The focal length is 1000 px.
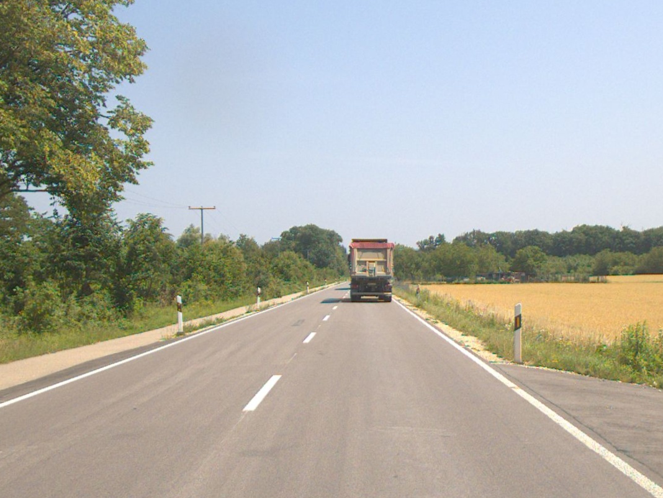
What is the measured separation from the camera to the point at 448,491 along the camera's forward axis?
7.15m

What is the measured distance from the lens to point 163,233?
66648mm

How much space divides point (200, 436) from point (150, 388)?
4983 mm

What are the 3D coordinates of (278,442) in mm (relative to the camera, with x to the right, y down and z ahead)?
(-486, 1696, 9210)

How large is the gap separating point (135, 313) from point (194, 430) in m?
31.5

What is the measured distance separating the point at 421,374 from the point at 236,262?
57311 millimetres

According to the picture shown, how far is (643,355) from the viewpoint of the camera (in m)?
16.8

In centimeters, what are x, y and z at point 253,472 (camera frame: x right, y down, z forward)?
(-60, 165, 777)

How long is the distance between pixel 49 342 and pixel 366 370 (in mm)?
13498

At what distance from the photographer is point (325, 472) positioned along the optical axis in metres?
7.82

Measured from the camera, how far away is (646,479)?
7.51 metres

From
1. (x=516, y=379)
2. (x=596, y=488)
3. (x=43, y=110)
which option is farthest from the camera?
(x=43, y=110)

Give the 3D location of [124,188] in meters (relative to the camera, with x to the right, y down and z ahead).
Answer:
(-8.30, -2.33, 40.90)

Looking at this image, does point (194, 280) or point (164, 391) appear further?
point (194, 280)

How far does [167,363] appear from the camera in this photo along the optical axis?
62.5 ft

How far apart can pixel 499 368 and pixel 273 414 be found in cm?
648

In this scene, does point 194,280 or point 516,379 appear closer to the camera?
point 516,379

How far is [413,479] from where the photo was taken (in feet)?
24.8

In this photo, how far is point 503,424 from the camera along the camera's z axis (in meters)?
10.3

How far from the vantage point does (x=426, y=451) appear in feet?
28.7

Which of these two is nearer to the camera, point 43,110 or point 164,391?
point 164,391

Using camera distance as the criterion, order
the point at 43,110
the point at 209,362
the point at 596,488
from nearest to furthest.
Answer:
the point at 596,488
the point at 209,362
the point at 43,110

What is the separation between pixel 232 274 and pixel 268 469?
64.4m
